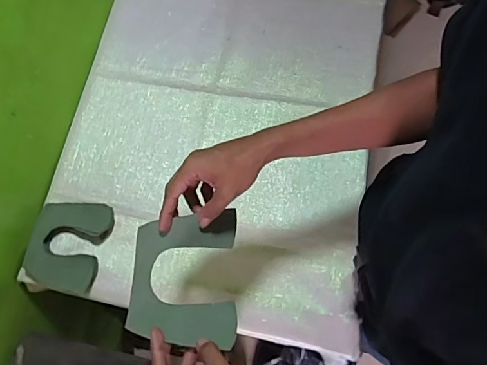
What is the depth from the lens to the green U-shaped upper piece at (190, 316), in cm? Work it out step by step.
Edge pixels: (183, 216), (183, 347)
True size across the view ≈ 15.7 cm
Apparent size = 347 - 216 = 131 px
Focal length ≈ 420 px
Distance from the camera = focal length · true size / apparent size = 420 · 15.7 / 131 = 50.3 cm
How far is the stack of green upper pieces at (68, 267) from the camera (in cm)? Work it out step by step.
Edge pixels: (83, 203), (52, 291)
True size across the view ≈ 17.1 cm
Apparent size = √((83 - 52)² + (291 - 203)²) = 93 px
Distance from the camera = focal length · true size / apparent size = 420 · 17.1 / 93 = 77.2 cm
